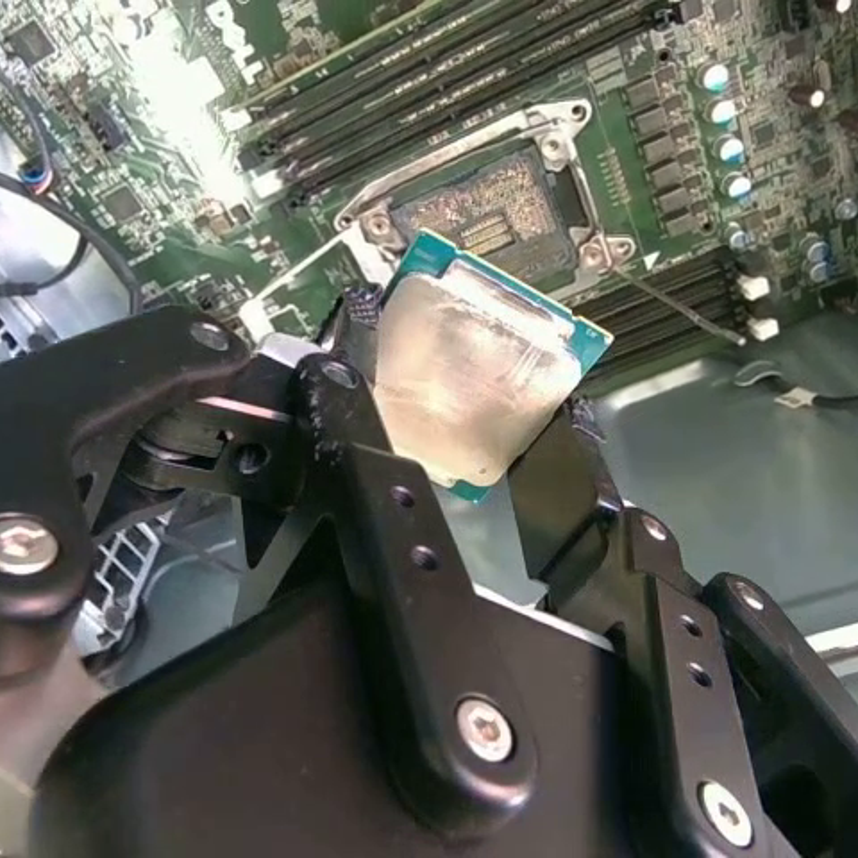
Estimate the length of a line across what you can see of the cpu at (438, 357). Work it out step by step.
Physical size: about 4.1 cm
Opposite edges: (377, 322), (547, 421)
Size in the image = sqrt((547 - 377)^2 + (421 - 322)^2) = 197 px
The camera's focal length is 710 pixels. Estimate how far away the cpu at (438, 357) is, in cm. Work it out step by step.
Distance from the camera = focal length * physical size / size in the image = 710 * 4.1 / 197 = 14.8 cm
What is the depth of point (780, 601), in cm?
20.9
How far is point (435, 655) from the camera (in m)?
0.067
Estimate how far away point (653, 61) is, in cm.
24.0
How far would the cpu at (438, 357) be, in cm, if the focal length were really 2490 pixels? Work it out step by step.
Distance from the camera = focal length * physical size / size in the image = 2490 * 4.1 / 197 = 51.8 cm
